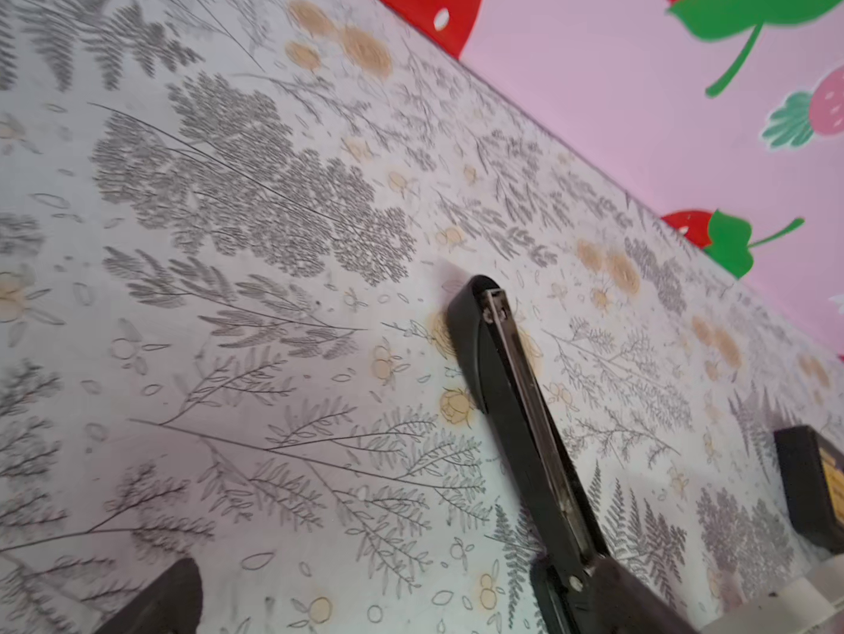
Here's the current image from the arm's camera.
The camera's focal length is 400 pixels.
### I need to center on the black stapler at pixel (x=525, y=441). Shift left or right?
right

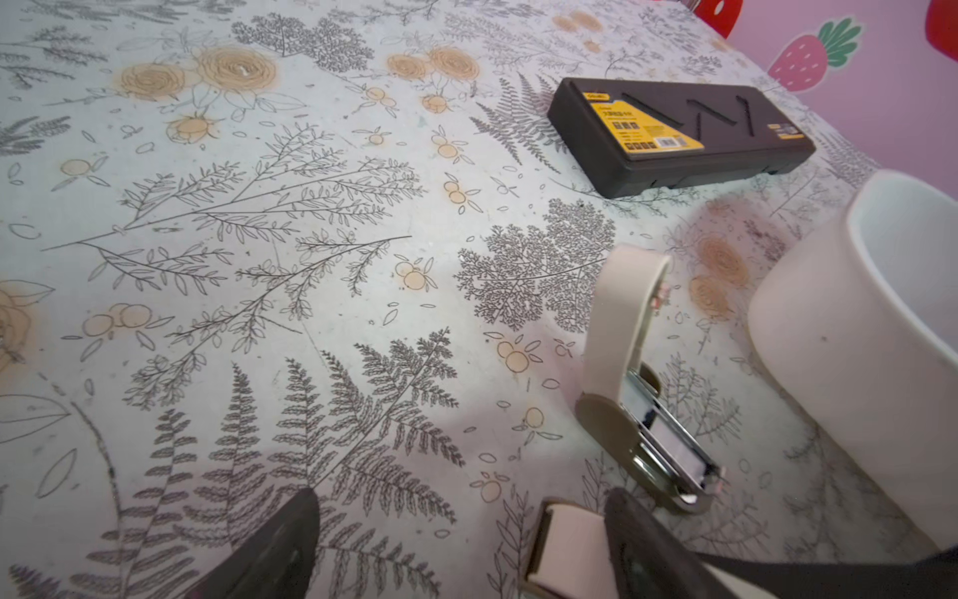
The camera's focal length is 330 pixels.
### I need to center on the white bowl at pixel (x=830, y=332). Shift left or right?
right

